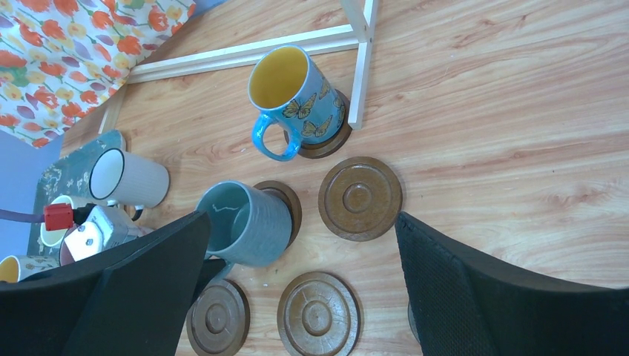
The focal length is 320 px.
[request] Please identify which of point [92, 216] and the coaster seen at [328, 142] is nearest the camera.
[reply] Point [92, 216].
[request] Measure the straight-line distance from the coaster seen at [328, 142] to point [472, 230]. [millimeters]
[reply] Around 211 millimeters.
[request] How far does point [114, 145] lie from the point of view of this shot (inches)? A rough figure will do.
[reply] Around 27 inches.
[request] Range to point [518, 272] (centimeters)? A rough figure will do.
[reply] Around 8 centimeters.
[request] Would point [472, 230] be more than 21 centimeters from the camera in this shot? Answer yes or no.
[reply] Yes.
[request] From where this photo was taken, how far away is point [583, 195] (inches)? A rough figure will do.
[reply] Around 12 inches.
